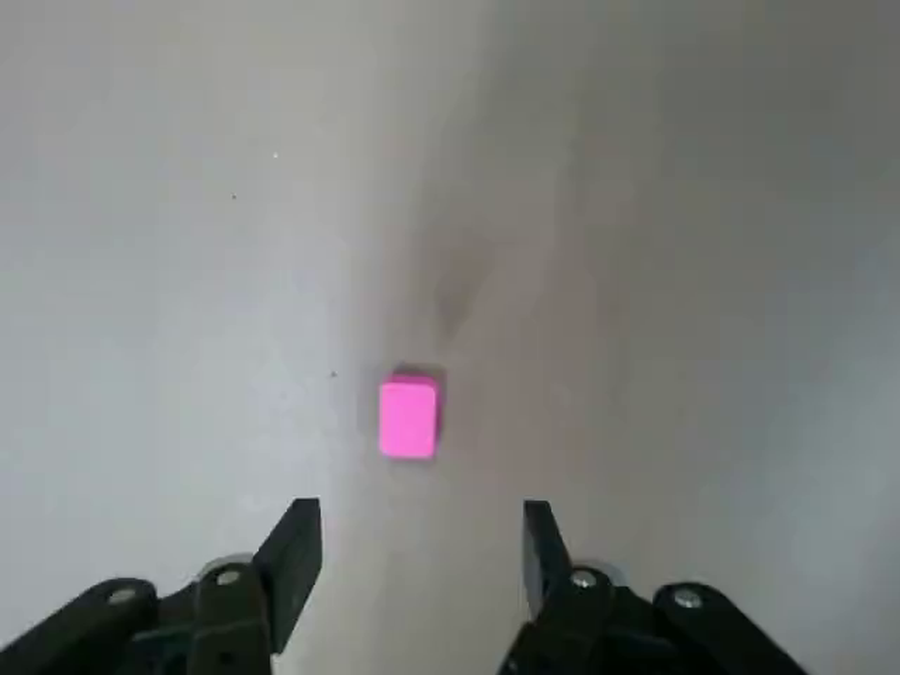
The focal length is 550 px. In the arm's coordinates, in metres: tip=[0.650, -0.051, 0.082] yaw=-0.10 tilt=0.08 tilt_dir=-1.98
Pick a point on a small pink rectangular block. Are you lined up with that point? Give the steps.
Small pink rectangular block: at (408, 407)
Going straight down, the gripper lands at: (440, 426)
Offset right in the picture ≈ -0.013 m
Offset up in the picture ≈ 0.010 m
Picture right, in the arm's axes = (cos(yaw), sin(yaw)) = (cos(-0.10), sin(-0.10)) = (0.995, -0.100)
Picture up, in the arm's axes = (-sin(yaw), cos(yaw)) = (0.100, 0.995)
Move = offset right * picture right + offset up * picture up = -0.013 * (0.995, -0.100) + 0.010 * (0.100, 0.995) = (-0.012, 0.011) m
Goal = tip + move = (0.650, -0.051) + (-0.012, 0.011) = (0.638, -0.040) m
Length of the move = sqrt((-0.012)^2 + 0.011^2) = 0.016 m
Lined up (within 0.02 m)? 0.016 < 0.02, so yes
